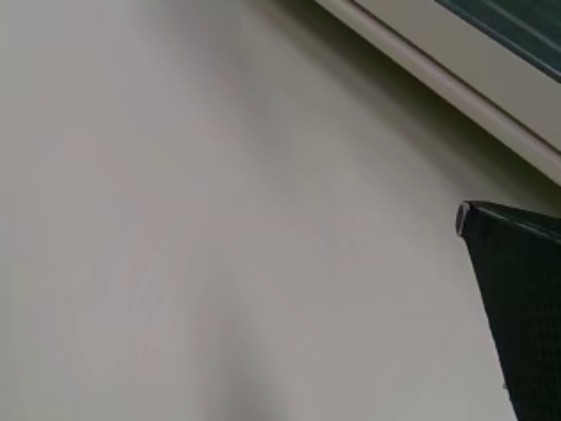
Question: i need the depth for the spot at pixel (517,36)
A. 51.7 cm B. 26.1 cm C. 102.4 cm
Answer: B

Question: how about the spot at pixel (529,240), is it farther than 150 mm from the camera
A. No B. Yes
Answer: A

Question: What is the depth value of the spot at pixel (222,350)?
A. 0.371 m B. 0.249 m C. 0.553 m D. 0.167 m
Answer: D

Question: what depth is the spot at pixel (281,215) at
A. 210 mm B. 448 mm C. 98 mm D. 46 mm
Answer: A

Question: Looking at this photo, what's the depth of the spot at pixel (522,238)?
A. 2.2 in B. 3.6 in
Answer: B

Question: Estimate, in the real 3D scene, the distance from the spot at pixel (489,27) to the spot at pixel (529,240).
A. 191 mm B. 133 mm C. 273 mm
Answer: A

